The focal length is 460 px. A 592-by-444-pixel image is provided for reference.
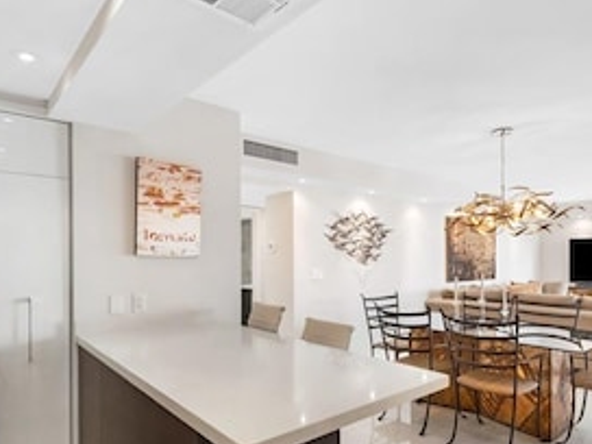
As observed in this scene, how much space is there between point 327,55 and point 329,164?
2550 millimetres

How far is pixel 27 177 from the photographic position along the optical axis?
2723 millimetres

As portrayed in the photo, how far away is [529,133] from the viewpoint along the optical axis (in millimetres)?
4265

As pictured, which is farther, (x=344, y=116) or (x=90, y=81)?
(x=344, y=116)

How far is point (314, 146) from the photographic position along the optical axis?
5.00 meters

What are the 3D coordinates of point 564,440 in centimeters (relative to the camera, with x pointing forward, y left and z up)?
(309, -194, -158)

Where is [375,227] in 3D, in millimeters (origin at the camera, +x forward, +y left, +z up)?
(6230, -1112, -111)

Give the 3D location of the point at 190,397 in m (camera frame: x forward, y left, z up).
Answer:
(1.44, 0.32, -0.56)

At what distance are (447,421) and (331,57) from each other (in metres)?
2.89

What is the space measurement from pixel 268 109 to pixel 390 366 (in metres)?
2.54

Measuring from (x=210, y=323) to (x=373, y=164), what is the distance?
10.8 ft

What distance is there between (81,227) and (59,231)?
12 cm

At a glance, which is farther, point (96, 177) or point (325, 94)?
point (325, 94)

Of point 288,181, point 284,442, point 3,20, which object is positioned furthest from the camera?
point 288,181

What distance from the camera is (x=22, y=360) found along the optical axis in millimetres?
2614

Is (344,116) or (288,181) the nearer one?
(344,116)

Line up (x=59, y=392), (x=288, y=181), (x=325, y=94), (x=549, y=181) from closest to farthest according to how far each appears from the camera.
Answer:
(x=59, y=392), (x=325, y=94), (x=288, y=181), (x=549, y=181)

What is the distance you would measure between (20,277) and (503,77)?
10.4ft

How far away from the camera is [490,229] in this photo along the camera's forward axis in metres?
5.01

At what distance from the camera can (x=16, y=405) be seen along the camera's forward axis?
2.58 m

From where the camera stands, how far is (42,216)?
2750mm

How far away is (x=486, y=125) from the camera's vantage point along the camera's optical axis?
13.3ft

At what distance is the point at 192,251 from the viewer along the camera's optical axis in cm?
320
